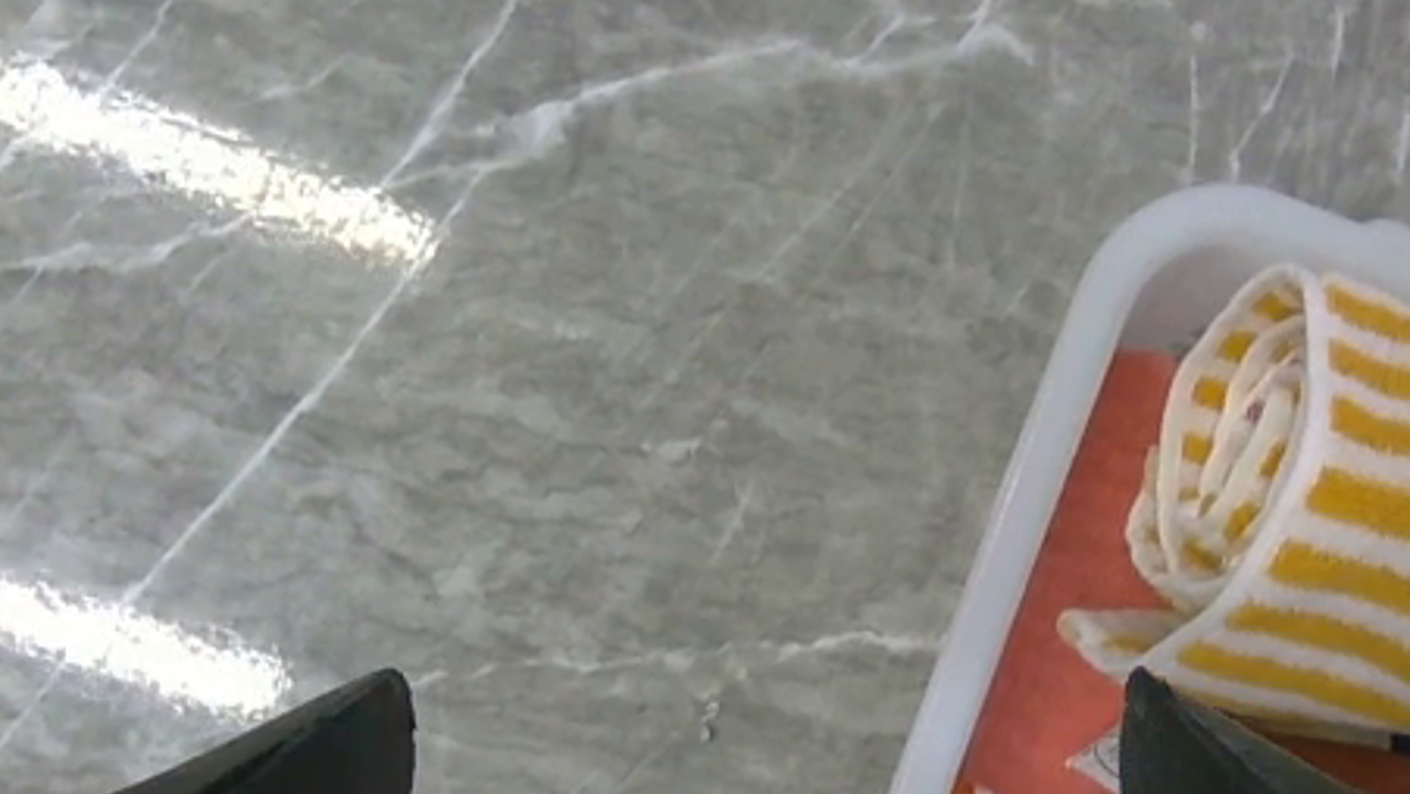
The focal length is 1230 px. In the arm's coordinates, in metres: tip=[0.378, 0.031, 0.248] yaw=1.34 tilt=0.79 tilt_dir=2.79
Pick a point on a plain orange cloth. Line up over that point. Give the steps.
Plain orange cloth: at (1092, 714)
Where the gripper would land: (705, 537)
Gap right in the picture ~ 0.099 m
Gap up in the picture ~ -0.040 m
Picture right, in the arm's axes = (cos(yaw), sin(yaw)) = (cos(1.34), sin(1.34)) = (0.229, 0.973)
Picture up, in the arm's axes = (-sin(yaw), cos(yaw)) = (-0.973, 0.229)
Move = gap right * picture right + gap up * picture up = 0.099 * (0.229, 0.973) + (-0.040) * (-0.973, 0.229) = (0.062, 0.087) m
Target = tip + move = (0.378, 0.031) + (0.062, 0.087) = (0.440, 0.118) m
Distance to move = sqrt(0.062**2 + 0.087**2) = 0.107 m
Lined up to begin with (within 0.02 m)? 0.107 >= 0.02, so no
